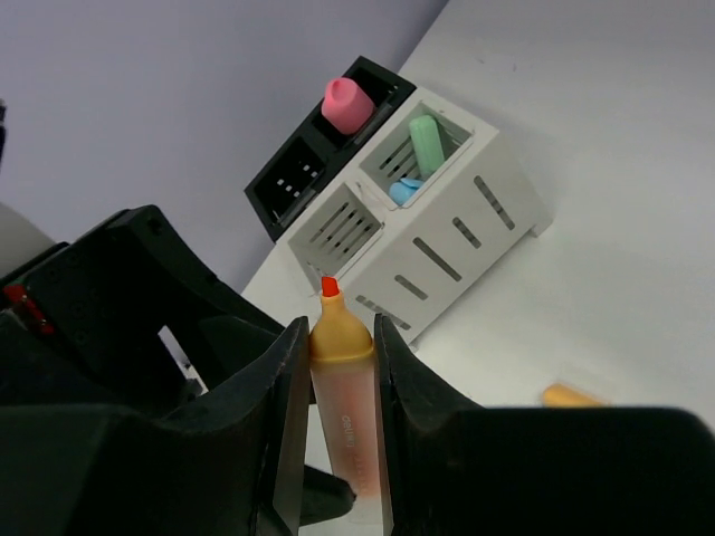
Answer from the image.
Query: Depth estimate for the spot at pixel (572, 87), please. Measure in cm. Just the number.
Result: 43.7
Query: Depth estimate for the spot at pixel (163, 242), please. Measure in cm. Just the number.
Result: 17.8
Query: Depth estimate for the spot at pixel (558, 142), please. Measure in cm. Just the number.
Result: 42.1
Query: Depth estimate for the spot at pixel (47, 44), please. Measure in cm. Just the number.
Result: 41.8
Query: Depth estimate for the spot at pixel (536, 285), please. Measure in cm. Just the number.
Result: 37.5
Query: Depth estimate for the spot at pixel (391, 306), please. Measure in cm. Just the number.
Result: 36.2
